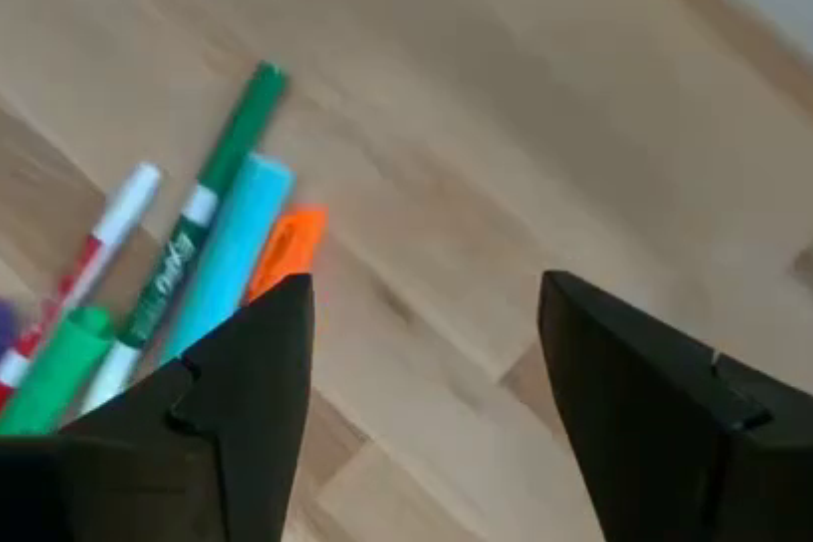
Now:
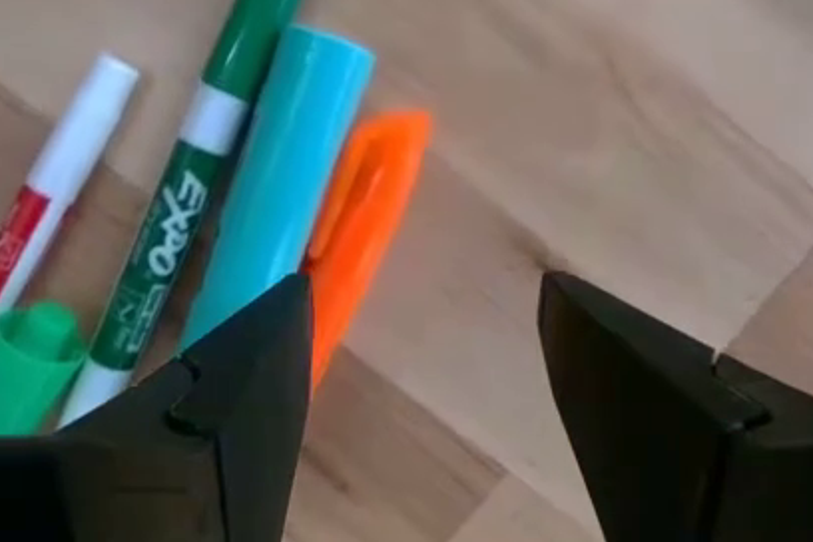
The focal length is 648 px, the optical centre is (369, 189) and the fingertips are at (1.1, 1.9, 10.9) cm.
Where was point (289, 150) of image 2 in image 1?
[240, 226]
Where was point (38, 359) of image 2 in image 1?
[90, 336]
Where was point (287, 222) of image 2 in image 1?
[236, 268]
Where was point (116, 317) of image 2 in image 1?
[135, 316]
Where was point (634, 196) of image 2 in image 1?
[454, 266]
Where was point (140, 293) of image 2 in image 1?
[150, 303]
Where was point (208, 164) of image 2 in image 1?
[194, 230]
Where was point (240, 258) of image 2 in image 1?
[207, 288]
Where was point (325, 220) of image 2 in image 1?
[259, 268]
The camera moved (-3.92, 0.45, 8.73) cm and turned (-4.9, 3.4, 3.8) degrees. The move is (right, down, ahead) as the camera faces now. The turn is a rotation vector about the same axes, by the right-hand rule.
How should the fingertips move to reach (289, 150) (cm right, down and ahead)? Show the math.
In image 1: (240, 226)
Lens distortion: small
With the camera's turn undone = (240, 226) rotated by (4.9, -3.4, -3.8) degrees = (201, 181)
Parallax in x = 201 − 289 = -88 px
Pixels from centre = 201 − 369 = -168 px
Depth = (focal length × move right − pixels from centre × move ahead) / parallax = (648 × (-3.92) − (-168) × 8.73) / (-88) = (-2540.16 − (-1466.64)) / (-88) = -1073.52 / (-88) = 12.2 cm
Right of the camera = (x − centre x) × depth / focal length = (289 − 369) × 12.2 / 648 = -1.5 cm
Down from the camera = (y − centre y) × depth / focal length = (150 − 189) × 12.2 / 648 = -0.7 cm
From the fingertips = (right, down, depth) − fingertips = (-1.5, -0.7, 12.2) − (1.1, 1.9, 10.9) = (-2.6, -2.6, 1.3) cm
Between the fingers? no
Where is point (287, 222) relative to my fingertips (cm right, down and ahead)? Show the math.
In image 1: (236, 268)
Lens distortion: small
With the camera's turn undone = (236, 268) rotated by (4.9, -3.4, -3.8) degrees = (200, 223)
Parallax in x = 200 − 287 = -87 px
Pixels from centre = 200 − 369 = -169 px
Depth = (focal length × move right − pixels from centre × move ahead) / parallax = (648 × (-3.92) − (-169) × 8.73) / (-87) = (-2540.16 − (-1475.37)) / (-87) = -1064.79 / (-87) = 12.2 cm
Right of the camera = (x − centre x) × depth / focal length = (287 − 369) × 12.2 / 648 = -1.5 cm
Down from the camera = (y − centre y) × depth / focal length = (222 − 189) × 12.2 / 648 = 0.6 cm
From the fingertips = (right, down, depth) − fingertips = (-1.5, 0.6, 12.2) − (1.1, 1.9, 10.9) = (-2.6, -1.3, 1.3) cm
Between the fingers? no
